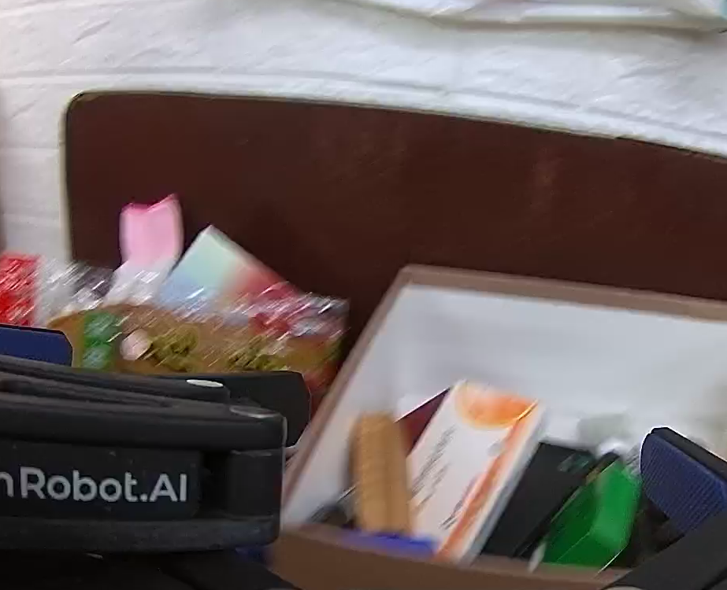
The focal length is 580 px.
Compute the depth of the surface at [621, 142] in camera coordinates. Use meters. Use a full sentence.
Looking through the camera, the surface at [621, 142] is about 0.386 m away.
Would the surface at [14, 132] be more than 0.27 m from the camera in this shot? Write 1 for yes and 0 for no.
1
what is distance of the surface at [298, 153] to the camera
Use meters. Use a full sentence.
The distance from the camera to the surface at [298, 153] comes out to 0.460 m.
What is the depth value of the surface at [541, 284]? Use meters. Tell me briefly.
The surface at [541, 284] sits 0.427 m from the camera.
The surface at [266, 346] is how far from the camera? Use meters. Use a full sentence.
Along the camera's viewing axis, the surface at [266, 346] is 0.429 m out.
